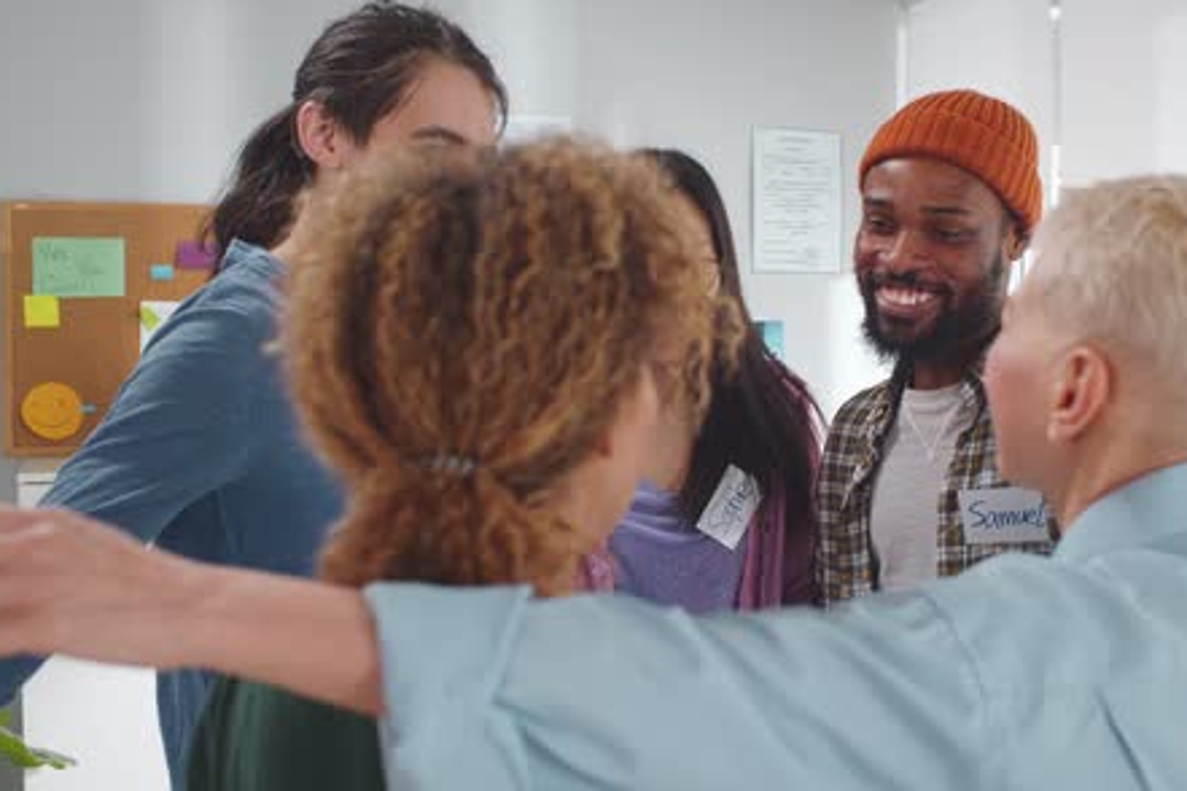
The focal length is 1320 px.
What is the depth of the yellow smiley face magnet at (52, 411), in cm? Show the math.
Endpoints: (18, 411), (86, 411)
True span ≈ 19.0 cm
Span in pixels = 86 - 18 = 68 px
Distance = focal length × true span / span in pixels = 1320 × 19.0 / 68 = 368.8 cm
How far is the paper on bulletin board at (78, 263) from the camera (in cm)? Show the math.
Endpoints: (30, 266), (125, 266)
True span ≈ 27.1 cm
Span in pixels = 125 - 30 = 95 px
Distance = focal length × true span / span in pixels = 1320 × 27.1 / 95 = 376.5 cm
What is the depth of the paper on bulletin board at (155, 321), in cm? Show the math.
Endpoints: (145, 300), (145, 350)
True span ≈ 14.3 cm
Span in pixels = 350 - 300 = 50 px
Distance = focal length × true span / span in pixels = 1320 × 14.3 / 50 = 377.5 cm
